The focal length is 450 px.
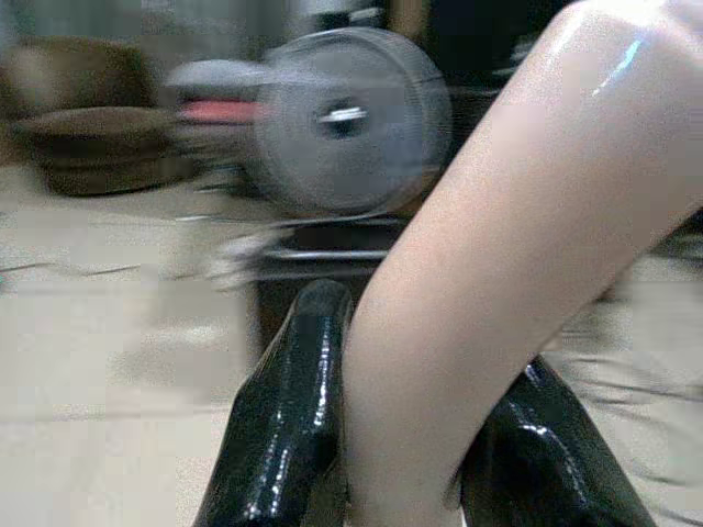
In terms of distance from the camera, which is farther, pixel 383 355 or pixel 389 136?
pixel 389 136

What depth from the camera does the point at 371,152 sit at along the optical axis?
1.013 m

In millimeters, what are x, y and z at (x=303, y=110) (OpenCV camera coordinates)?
(-107, -337, 1009)

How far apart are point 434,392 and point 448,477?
0.64 inches

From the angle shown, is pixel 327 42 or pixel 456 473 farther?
pixel 327 42

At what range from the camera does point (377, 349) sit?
6.1 centimetres

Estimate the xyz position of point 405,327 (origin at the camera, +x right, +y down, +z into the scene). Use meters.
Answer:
(0.007, 0.009, 0.059)

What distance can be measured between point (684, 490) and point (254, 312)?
95.0 cm

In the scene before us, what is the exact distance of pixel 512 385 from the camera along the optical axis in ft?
0.193

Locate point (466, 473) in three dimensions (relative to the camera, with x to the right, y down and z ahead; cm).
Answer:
(1.7, 3.1, 6.4)

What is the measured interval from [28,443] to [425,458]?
1159mm

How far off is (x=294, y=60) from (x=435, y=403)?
1068 mm

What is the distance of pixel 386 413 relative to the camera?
0.062 meters

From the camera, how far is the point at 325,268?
101.7 centimetres

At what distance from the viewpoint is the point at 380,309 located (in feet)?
0.200

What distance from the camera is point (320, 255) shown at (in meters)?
1.036

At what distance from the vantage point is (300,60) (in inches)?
39.72

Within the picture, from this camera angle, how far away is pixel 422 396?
0.061m

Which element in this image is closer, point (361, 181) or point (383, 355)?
point (383, 355)

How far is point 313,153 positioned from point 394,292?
0.992 meters
